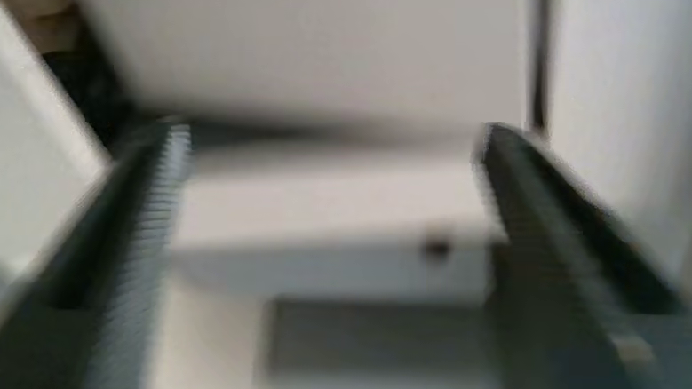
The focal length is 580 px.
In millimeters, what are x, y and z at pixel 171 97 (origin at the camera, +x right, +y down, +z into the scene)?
(-69, -39, 221)

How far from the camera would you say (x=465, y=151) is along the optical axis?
0.234 metres

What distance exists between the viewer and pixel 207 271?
1.861 feet

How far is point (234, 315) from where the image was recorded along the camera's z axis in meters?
0.665

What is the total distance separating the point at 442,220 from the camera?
0.274 m

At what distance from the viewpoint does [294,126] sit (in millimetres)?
230

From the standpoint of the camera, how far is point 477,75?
0.202 meters

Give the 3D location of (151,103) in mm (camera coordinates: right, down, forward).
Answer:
(-79, -37, 225)

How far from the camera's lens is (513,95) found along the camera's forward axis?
210 millimetres

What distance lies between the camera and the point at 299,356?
30.20 inches

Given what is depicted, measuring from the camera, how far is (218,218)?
278mm
